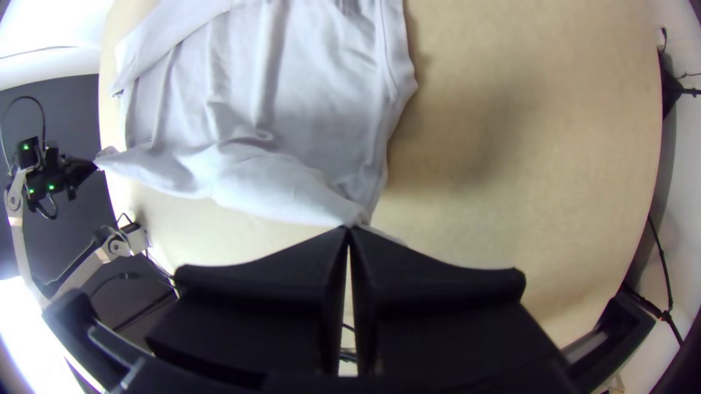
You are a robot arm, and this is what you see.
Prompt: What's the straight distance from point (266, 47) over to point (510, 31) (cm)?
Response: 23.8

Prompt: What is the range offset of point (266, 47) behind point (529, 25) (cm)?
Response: 8.0

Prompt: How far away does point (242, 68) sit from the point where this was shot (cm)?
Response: 25.0

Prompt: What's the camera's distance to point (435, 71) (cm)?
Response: 19.3

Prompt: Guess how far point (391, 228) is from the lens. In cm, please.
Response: 23.9

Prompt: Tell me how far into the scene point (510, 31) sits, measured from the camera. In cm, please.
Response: 16.0

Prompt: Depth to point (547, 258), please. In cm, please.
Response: 18.9

